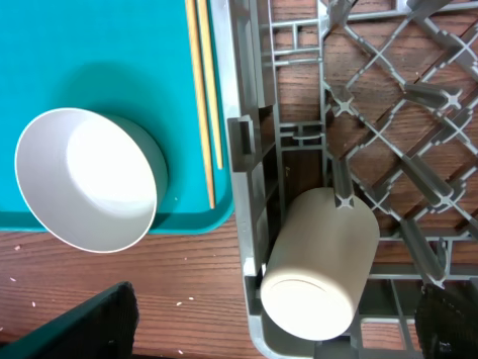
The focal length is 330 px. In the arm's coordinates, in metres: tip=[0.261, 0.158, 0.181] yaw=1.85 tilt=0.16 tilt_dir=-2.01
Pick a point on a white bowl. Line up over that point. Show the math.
White bowl: pixel (90, 163)
Spot straight below the gripper: (303, 152)
Offset right in the picture ≈ -0.193 m
Offset up in the picture ≈ -0.017 m
Picture right, in the arm's axes = (cos(yaw), sin(yaw)) = (cos(1.85), sin(1.85)) = (-0.276, 0.961)
Picture up, in the arm's axes = (-sin(yaw), cos(yaw)) = (-0.961, -0.276)
Move = offset right × picture right + offset up × picture up = -0.193 × (-0.276, 0.961) + (-0.017) × (-0.961, -0.276) = (0.070, -0.181) m
New position = tip + move = (0.261, 0.158) + (0.070, -0.181) = (0.331, -0.023) m
Distance to move = √(0.070² + (-0.181)²) = 0.194 m
Lined up to begin with (within 0.02 m)? 0.194 ≥ 0.02, so no
